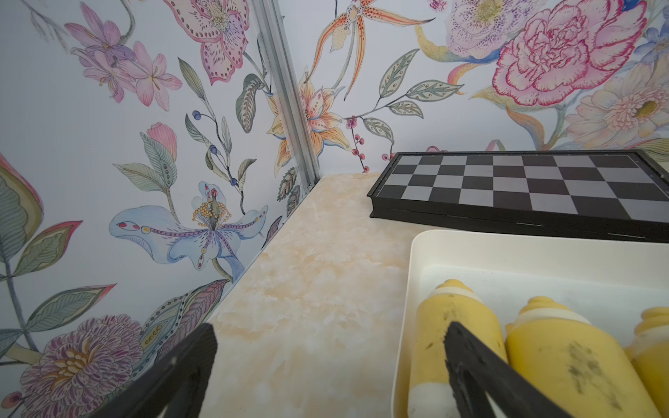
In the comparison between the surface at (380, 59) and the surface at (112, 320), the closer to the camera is the surface at (112, 320).
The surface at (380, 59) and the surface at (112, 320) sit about 503 millimeters from each other.
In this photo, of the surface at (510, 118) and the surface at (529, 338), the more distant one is the surface at (510, 118).
